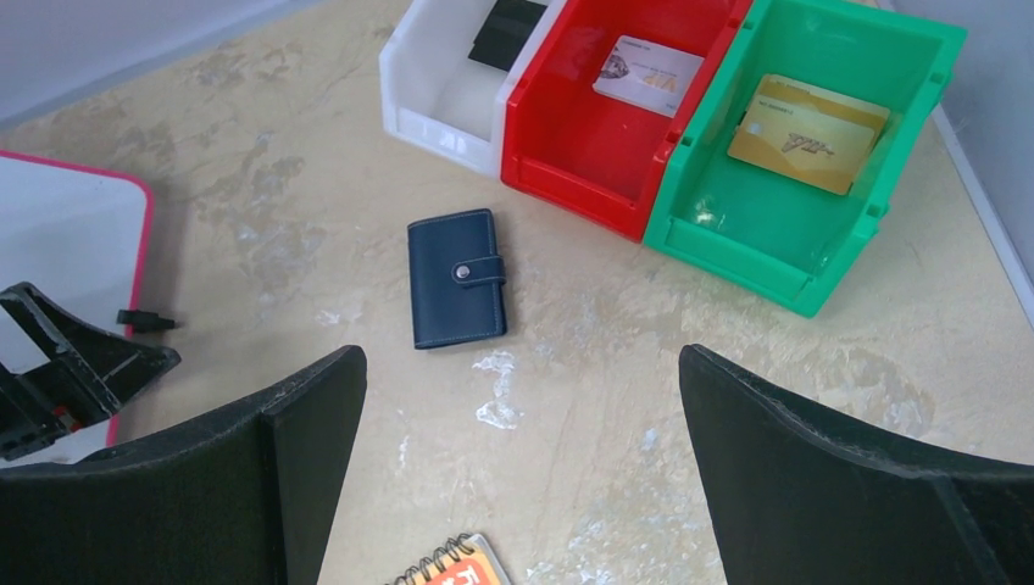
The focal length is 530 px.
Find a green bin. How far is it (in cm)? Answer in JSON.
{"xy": [777, 234], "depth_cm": 37.5}
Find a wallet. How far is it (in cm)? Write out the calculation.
Position in the image: (457, 271)
Edges: (453, 215), (462, 343)
Size in pixels = sqrt((462 - 453)^2 + (343 - 215)^2) = 128 px
True size ≈ 10.3 cm
Depth = focal length * true size / size in pixels = 530 * 10.3 / 128 = 42.6 cm
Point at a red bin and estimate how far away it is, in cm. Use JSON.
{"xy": [587, 145], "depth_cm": 42.8}
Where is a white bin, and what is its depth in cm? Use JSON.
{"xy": [443, 90], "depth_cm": 47.3}
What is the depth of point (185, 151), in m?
0.55
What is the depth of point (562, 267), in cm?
41.4
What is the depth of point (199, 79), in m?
0.57
